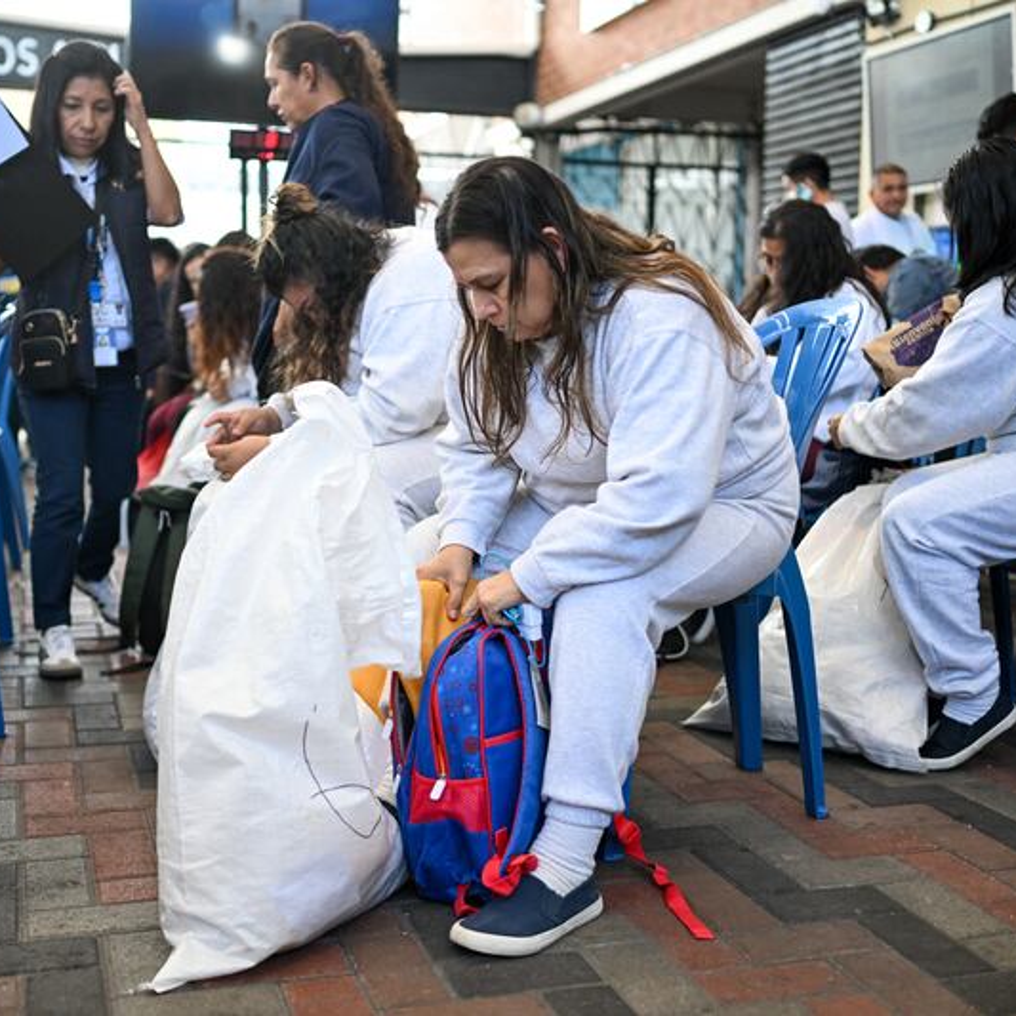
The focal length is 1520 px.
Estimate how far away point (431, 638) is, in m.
2.58
